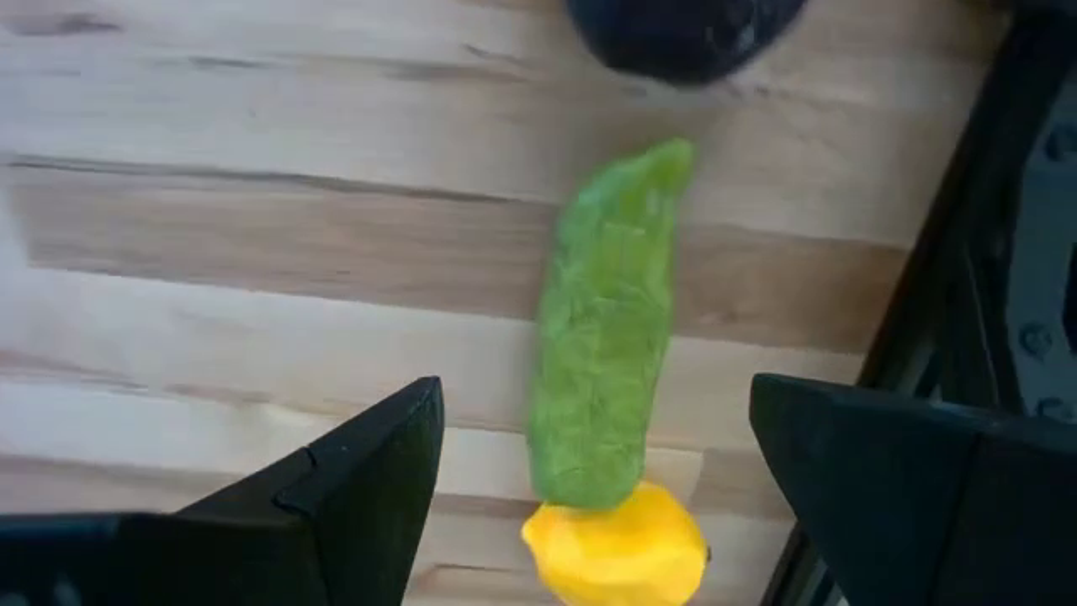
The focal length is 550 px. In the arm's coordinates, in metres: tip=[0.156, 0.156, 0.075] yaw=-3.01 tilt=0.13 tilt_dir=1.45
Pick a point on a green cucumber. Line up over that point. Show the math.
Green cucumber: pixel (604, 330)
Where the gripper would land: (589, 288)
Gap right in the picture ≈ 0.005 m
Gap up in the picture ≈ -0.012 m
Picture right, in the arm's axes = (cos(yaw), sin(yaw)) = (cos(-3.01), sin(-3.01)) = (-0.991, -0.131)
Picture up, in the arm's axes = (-sin(yaw), cos(yaw)) = (0.131, -0.991)
Move = gap right · picture right + gap up · picture up = 0.005 · (-0.991, -0.131) + (-0.012) · (0.131, -0.991) = (-0.007, 0.011) m
Target = tip + move = (0.156, 0.156) + (-0.007, 0.011) = (0.149, 0.167) m
Distance to move = √((-0.007)² + 0.011²) = 0.013 m
Lined up before the move (within 0.02 m)? 0.013 < 0.02, so yes
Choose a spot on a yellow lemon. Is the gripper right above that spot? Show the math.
Yellow lemon: pixel (615, 542)
Where the gripper would land: (589, 288)
Gap right in the picture ≈ 0.013 m
Gap up in the picture ≈ -0.102 m
Picture right, in the arm's axes = (cos(yaw), sin(yaw)) = (cos(-3.01), sin(-3.01)) = (-0.991, -0.131)
Picture up, in the arm's axes = (-sin(yaw), cos(yaw)) = (0.131, -0.991)
Move = gap right · picture right + gap up · picture up = 0.013 · (-0.991, -0.131) + (-0.102) · (0.131, -0.991) = (-0.026, 0.099) m
Target = tip + move = (0.156, 0.156) + (-0.026, 0.099) = (0.130, 0.255) m
Distance to move = √((-0.026)² + 0.099²) = 0.102 m
Lined up (within 0.02 m)? 0.102 ≥ 0.02, so no
